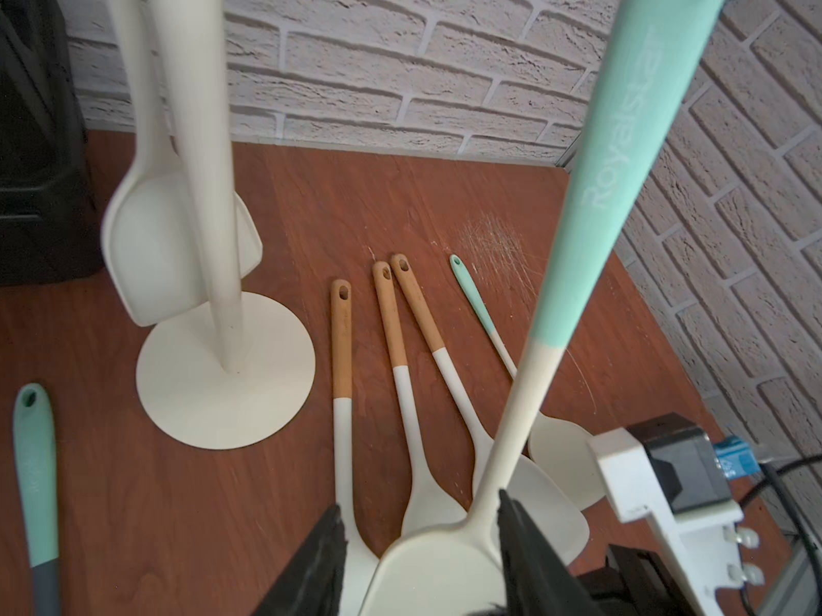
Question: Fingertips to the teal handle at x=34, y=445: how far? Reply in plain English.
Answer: The distance separating the teal handle at x=34, y=445 from the fingertips is 0.309 m.

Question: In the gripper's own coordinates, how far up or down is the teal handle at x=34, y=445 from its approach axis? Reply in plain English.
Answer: The gripper's vertical error to the teal handle at x=34, y=445, expressed in its own frame, is 0.093 m down.

